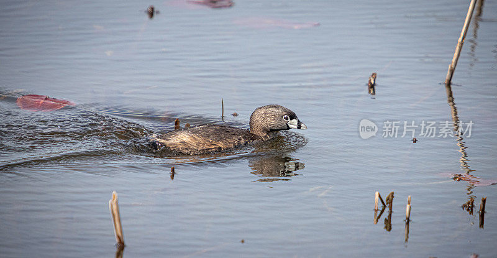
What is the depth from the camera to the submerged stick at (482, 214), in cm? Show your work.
Edges: (483, 196), (480, 227)
Physical size parallel to the image plane ≈ 34.9 cm
Apparent size = √((483 - 480)² + (227 - 196)²) = 31 px
Focal length ≈ 1150 px
Distance from the camera = focal length × physical size / apparent size = 1150 × 34.9 / 31 = 1294.7 cm
